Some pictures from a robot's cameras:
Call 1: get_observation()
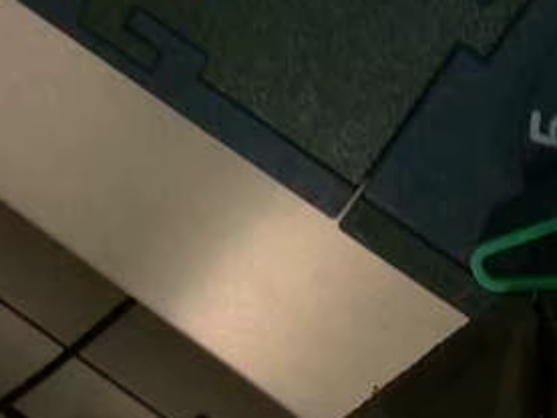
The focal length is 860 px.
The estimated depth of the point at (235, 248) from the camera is twelve inches.
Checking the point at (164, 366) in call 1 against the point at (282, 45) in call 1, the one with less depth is the point at (282, 45) in call 1.
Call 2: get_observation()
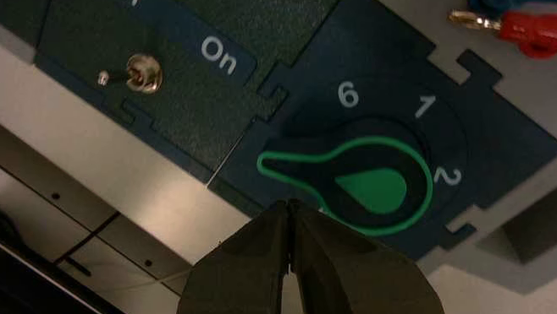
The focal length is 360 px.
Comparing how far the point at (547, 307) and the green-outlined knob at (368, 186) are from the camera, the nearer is the green-outlined knob at (368, 186).
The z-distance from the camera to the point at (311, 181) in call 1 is seven inches.
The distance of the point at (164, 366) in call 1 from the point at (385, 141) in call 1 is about fourteen inches.
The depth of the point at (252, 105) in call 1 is seven inches.
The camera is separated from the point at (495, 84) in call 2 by five inches.
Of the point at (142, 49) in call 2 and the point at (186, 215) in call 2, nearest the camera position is the point at (142, 49) in call 2.
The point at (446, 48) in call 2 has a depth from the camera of five inches.
